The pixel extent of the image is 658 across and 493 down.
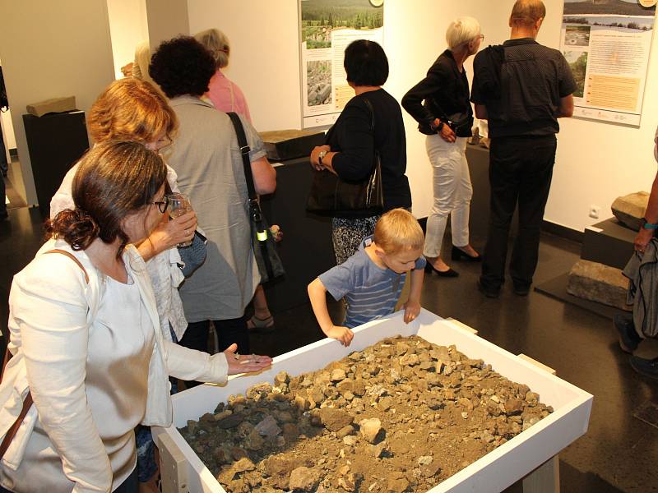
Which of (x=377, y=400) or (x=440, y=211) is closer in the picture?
(x=377, y=400)

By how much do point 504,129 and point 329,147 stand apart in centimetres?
159

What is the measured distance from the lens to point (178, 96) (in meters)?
2.43

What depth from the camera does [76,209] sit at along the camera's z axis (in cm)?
139

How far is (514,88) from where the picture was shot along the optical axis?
3.96 m

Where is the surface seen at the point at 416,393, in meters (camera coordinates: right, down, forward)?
(0.31, 0.53, 2.25)

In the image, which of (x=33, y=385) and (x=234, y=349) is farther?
(x=234, y=349)

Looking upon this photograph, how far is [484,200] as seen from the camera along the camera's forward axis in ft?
18.1

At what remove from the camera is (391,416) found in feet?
7.02

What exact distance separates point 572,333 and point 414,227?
78.9 inches

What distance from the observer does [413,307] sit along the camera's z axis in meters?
2.61

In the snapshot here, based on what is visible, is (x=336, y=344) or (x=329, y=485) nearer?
(x=329, y=485)

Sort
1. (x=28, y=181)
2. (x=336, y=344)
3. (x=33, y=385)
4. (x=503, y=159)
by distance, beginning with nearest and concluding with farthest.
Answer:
(x=33, y=385)
(x=336, y=344)
(x=503, y=159)
(x=28, y=181)

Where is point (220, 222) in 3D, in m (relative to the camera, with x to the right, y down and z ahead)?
(-0.43, -0.10, 2.49)

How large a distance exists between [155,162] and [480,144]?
14.7 ft

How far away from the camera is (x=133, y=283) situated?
155 centimetres

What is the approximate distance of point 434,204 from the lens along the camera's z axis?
4672 mm

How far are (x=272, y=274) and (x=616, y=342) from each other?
2.32m

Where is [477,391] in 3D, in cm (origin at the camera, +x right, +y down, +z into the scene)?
(54, 52, 227)

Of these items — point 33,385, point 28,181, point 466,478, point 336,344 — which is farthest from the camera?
point 28,181

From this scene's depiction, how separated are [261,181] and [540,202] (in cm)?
240

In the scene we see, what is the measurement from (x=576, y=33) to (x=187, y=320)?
405 cm

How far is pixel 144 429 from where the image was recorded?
213 centimetres
